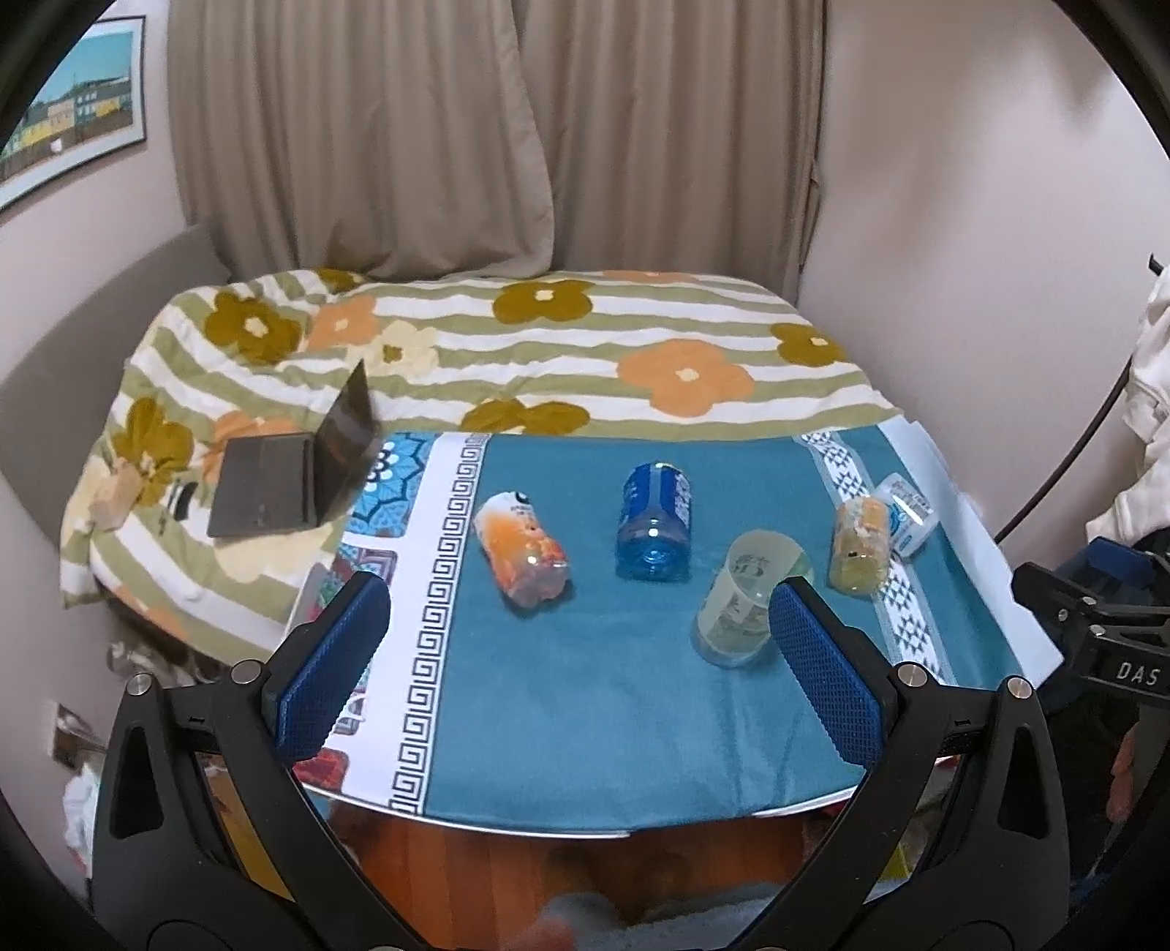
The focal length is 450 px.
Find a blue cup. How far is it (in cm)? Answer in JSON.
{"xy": [654, 523], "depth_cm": 35.7}
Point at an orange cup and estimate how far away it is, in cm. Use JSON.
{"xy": [523, 548], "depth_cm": 34.0}
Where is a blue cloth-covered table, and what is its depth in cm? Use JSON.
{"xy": [586, 695], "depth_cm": 30.7}
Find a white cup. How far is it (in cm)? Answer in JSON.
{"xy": [907, 513], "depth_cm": 36.7}
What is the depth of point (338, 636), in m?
0.079
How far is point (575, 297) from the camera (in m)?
1.154
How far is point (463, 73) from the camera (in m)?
0.902
